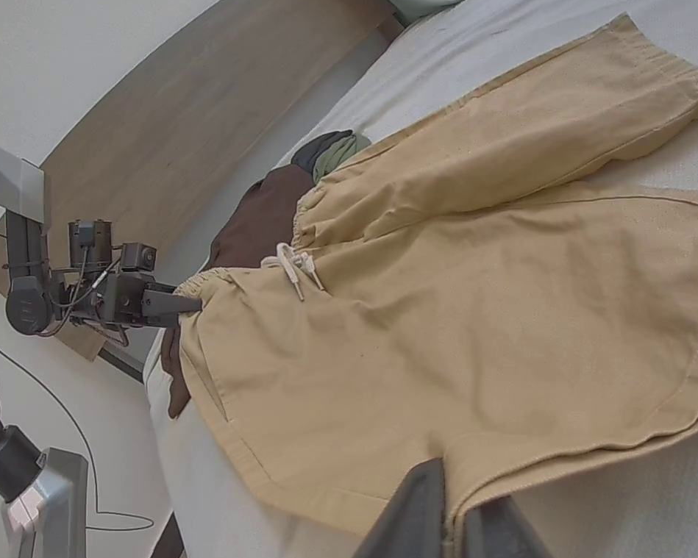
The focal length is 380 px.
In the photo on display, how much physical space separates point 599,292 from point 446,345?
0.297 feet

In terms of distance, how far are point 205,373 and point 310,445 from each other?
13.7 centimetres

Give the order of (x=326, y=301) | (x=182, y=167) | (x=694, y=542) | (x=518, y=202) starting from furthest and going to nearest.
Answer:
(x=182, y=167) → (x=326, y=301) → (x=518, y=202) → (x=694, y=542)

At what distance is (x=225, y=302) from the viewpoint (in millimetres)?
377

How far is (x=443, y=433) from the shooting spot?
179 mm

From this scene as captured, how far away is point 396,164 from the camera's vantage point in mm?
412

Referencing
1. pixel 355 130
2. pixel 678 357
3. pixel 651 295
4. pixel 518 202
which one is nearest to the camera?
pixel 678 357

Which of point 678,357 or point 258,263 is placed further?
point 258,263

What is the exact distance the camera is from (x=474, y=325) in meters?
0.207

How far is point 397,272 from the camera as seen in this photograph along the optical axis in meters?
0.303

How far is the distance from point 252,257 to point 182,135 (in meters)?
0.643

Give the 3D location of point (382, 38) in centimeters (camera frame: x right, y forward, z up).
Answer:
(8.4, 125.0, 87.1)

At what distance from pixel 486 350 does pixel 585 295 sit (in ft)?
0.193

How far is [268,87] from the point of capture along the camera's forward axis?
1092mm

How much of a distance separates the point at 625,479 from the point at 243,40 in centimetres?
129.8

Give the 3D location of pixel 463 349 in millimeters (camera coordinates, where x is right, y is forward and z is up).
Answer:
(62, 202, -39)

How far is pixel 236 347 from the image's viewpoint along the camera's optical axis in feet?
1.125

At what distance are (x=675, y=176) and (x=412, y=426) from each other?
0.206 meters

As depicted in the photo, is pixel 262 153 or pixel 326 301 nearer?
pixel 326 301

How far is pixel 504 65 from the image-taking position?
17.03 inches

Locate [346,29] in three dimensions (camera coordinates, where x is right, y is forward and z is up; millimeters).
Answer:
(-47, 1187, 853)

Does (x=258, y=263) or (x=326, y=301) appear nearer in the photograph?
(x=326, y=301)

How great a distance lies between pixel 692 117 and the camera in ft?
0.507
